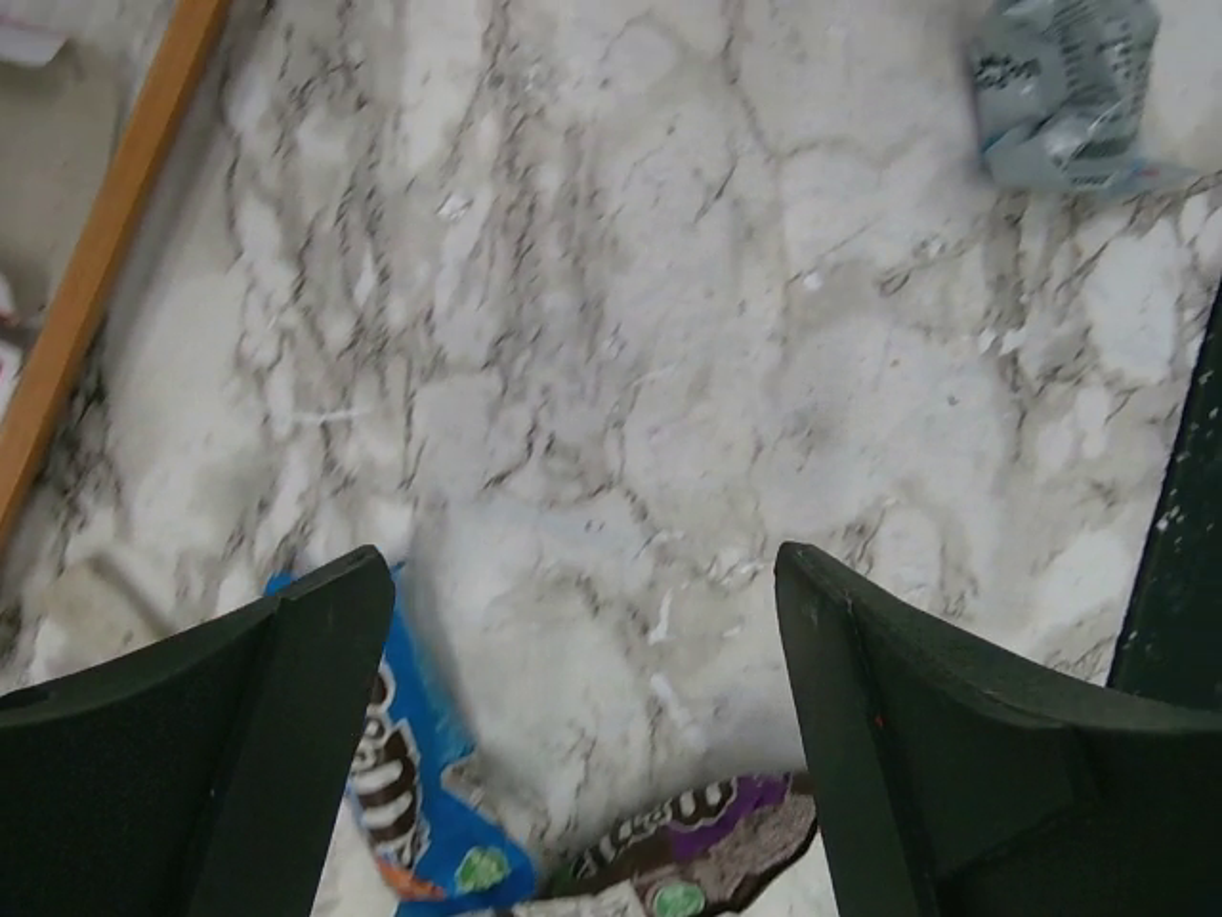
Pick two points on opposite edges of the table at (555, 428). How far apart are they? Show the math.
True span ≈ 38.7 cm
Edges: (67, 428), (1177, 428)
Span in the image = 1177 - 67 = 1110 px
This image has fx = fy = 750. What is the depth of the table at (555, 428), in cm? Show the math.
Depth = focal length · true span / span in the image = 750 · 38.7 / 1110 = 26.1 cm
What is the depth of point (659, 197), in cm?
24.9
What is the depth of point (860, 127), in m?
0.254
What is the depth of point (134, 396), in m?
0.238
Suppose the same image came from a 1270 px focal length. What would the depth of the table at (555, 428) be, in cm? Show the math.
Depth = focal length · true span / span in the image = 1270 · 38.7 / 1110 = 44.3 cm
